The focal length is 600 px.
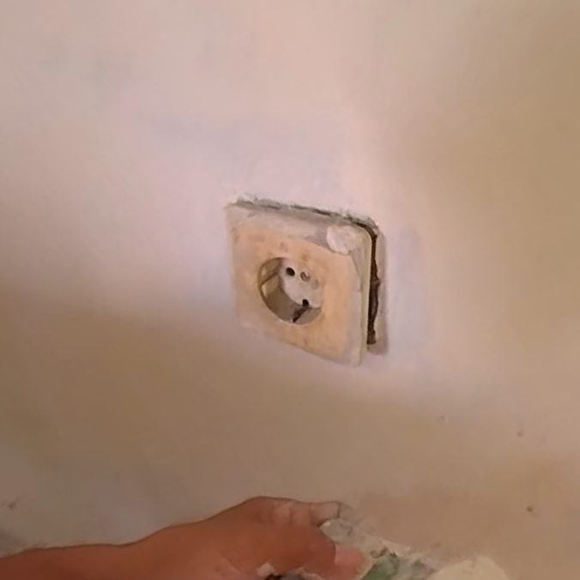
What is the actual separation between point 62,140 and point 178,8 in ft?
0.430

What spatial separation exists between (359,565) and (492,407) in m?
0.112

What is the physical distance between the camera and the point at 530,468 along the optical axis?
344mm

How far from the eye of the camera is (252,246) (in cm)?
31.1

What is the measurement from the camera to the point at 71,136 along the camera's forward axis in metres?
0.356

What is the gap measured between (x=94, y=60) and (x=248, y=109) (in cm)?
9.2

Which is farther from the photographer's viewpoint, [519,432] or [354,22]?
[519,432]

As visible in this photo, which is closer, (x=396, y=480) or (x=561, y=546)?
(x=561, y=546)

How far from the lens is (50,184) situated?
402 millimetres

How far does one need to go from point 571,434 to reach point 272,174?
0.207 metres

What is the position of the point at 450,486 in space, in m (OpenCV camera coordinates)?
(0.104, 0.127, 0.387)

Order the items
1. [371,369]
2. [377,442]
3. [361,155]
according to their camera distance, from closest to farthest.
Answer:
[361,155], [371,369], [377,442]

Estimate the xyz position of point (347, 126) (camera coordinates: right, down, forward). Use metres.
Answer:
(0.026, -0.072, 0.265)

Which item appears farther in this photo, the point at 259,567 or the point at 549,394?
the point at 549,394

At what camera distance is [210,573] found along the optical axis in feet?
0.899

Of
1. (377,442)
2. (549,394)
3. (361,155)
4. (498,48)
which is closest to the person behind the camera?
(498,48)

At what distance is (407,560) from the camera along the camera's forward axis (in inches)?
11.31

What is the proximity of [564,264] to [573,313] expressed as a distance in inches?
1.11

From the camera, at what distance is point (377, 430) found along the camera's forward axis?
39.0 centimetres

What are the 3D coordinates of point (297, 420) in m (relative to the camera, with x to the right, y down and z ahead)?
(0.005, 0.094, 0.432)

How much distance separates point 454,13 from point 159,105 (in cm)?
15.5

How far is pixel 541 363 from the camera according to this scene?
0.971ft

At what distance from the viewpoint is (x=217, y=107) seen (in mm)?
292
